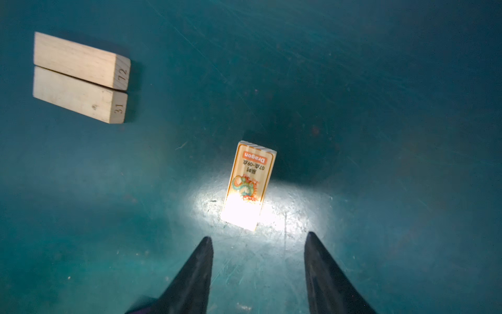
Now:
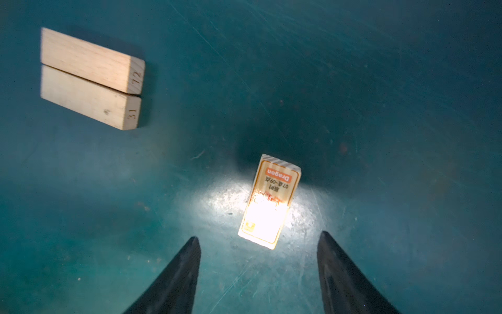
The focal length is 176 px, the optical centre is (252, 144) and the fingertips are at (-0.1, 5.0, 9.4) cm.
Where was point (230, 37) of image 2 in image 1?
[207, 34]
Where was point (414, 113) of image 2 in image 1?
[376, 95]
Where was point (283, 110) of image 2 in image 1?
[258, 98]
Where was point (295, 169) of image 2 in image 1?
[270, 152]
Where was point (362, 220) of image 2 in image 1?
[337, 199]
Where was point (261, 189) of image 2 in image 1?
[239, 172]
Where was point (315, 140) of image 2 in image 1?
[289, 125]
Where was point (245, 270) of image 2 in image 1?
[231, 257]
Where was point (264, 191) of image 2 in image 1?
[242, 174]
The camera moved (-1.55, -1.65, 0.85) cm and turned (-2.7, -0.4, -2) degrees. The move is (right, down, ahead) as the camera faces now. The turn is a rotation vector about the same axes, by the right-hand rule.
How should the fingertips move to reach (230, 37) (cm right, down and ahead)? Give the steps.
Same point in image 1: (207, 34)
Lens distortion: small
With the camera's turn undone = (207, 34) rotated by (2.7, 0.4, 2) degrees = (211, 21)
Shift in x = 211 − 230 = -19 px
Pixels from centre = 211 − 252 = -41 px
Depth = (focal length × move right − pixels from centre × move ahead) ÷ shift = (176 × (-1.55) − (-41) × 0.85) ÷ (-19) = (-272.8 − (-34.85)) ÷ (-19) = -237.95 ÷ (-19) = 12.5 cm
Right of the camera ≈ -1.5 cm
Down from the camera ≈ -7.1 cm
From the fingertips = (right, down, depth) − fingertips = (-1.5, -7.1, 12.5) − (-0.1, 5.0, 9.4) = (-1.4, -12.1, 3.1) cm
Would closing now pinch that exact spot? no
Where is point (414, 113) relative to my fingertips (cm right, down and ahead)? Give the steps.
Same point in image 1: (376, 95)
Lens distortion: small
With the camera's turn undone = (376, 95) rotated by (2.7, 0.4, 2) degrees = (381, 90)
Shift in x = 381 − 414 = -33 px
Pixels from centre = 381 − 252 = 129 px
Depth = (focal length × move right − pixels from centre × move ahead) ÷ shift = (176 × (-1.55) − 129 × 0.85) ÷ (-33) = (-272.8 − 109.65) ÷ (-33) = -382.45 ÷ (-33) = 11.6 cm
Right of the camera = (x − centre x) × depth ÷ focal length = (414 − 252) × 11.6 ÷ 176 = 10.7 cm
Down from the camera = (y − centre y) × depth ÷ focal length = (113 − 144) × 11.6 ÷ 176 = -2.0 cm
From the fingertips = (right, down, depth) − fingertips = (10.7, -2.0, 11.6) − (-0.1, 5.0, 9.4) = (10.8, -7.0, 2.2) cm
Would closing now pinch that exact spot? no
